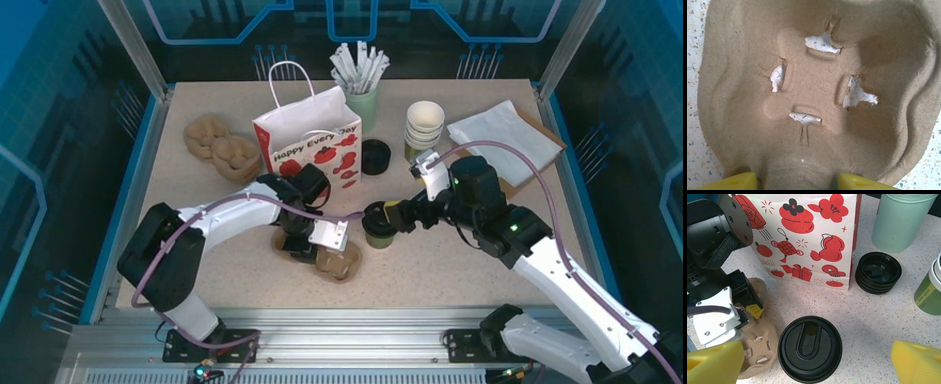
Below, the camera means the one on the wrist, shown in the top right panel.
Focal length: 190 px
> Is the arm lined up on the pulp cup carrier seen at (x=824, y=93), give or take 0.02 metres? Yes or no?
no
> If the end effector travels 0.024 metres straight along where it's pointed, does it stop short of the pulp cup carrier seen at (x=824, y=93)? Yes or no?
yes
